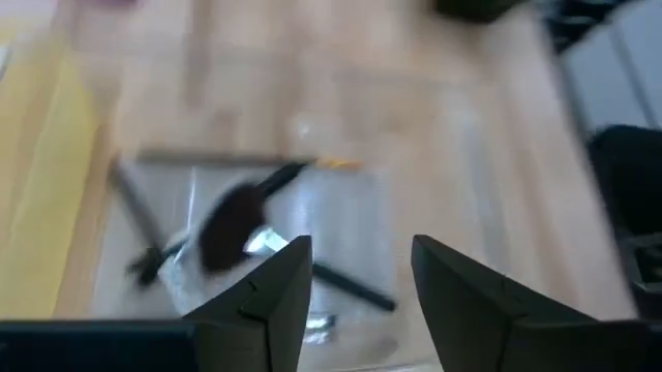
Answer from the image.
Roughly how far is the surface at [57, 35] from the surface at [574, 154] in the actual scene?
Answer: 48.8 centimeters
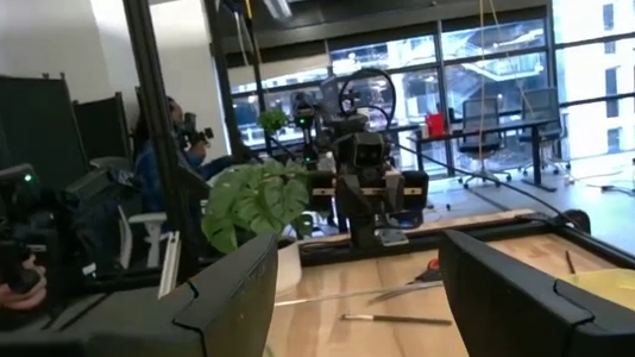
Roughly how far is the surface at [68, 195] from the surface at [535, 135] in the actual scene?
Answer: 452.4 centimeters
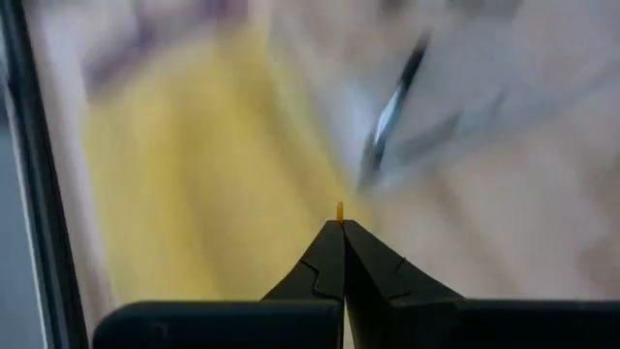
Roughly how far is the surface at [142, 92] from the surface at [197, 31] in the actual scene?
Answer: 9.6 centimeters
